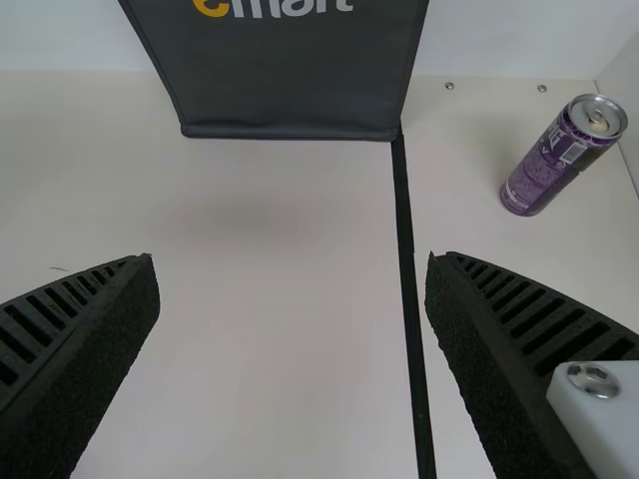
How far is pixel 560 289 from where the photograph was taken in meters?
0.454

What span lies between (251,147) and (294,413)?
340 mm

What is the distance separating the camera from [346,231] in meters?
0.483

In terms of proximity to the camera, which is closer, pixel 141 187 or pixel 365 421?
pixel 365 421

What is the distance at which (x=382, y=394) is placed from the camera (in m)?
0.403

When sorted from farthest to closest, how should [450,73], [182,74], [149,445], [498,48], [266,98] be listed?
[450,73]
[498,48]
[266,98]
[182,74]
[149,445]

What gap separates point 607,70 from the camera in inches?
22.63

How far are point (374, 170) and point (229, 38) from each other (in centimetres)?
23.5

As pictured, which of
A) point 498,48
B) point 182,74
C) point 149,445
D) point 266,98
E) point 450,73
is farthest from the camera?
point 450,73

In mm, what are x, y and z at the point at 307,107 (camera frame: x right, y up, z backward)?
(-17, 167, -497)

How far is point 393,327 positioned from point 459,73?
0.410 metres

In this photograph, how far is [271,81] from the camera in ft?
1.512

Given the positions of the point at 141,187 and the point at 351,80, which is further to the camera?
the point at 141,187

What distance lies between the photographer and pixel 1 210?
489mm

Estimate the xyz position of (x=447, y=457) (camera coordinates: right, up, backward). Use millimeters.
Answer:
(124, -213, -378)

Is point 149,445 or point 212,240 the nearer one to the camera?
point 149,445

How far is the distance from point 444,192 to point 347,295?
191mm

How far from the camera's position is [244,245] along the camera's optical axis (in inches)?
18.58

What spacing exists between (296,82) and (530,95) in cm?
36.8

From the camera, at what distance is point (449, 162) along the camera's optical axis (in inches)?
20.84

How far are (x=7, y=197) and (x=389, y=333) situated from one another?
0.506 metres

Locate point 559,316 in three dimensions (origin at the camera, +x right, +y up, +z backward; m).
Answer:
(0.049, -0.016, -0.079)

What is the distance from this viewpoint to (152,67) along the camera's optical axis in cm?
59.0
